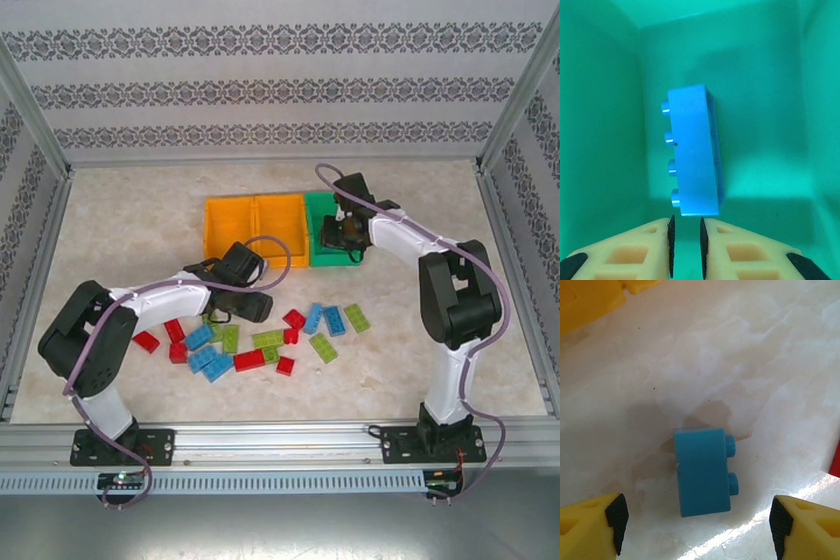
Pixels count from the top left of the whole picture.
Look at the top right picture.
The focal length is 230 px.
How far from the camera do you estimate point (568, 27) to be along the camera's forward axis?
3.48 inches

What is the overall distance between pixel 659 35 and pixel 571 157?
100 millimetres

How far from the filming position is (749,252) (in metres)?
0.071

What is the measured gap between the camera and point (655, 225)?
0.263 feet

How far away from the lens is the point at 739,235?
0.074 meters

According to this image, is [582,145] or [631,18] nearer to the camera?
[582,145]

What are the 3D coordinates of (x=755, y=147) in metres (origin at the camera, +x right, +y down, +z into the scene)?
(0.032, 0.005, 0.136)

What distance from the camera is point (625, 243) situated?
0.223ft

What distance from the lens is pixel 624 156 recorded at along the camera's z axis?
120mm

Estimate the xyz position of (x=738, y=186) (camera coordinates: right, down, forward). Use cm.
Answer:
(2.3, 2.8, 13.9)

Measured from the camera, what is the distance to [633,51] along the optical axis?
0.140 meters

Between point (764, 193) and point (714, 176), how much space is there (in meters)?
0.042

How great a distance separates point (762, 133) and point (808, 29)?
58 mm

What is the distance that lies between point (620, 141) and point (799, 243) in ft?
0.376

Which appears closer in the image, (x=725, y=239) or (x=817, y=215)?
(x=725, y=239)

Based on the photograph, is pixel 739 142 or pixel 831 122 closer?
pixel 831 122

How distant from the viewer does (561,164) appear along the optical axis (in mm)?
80
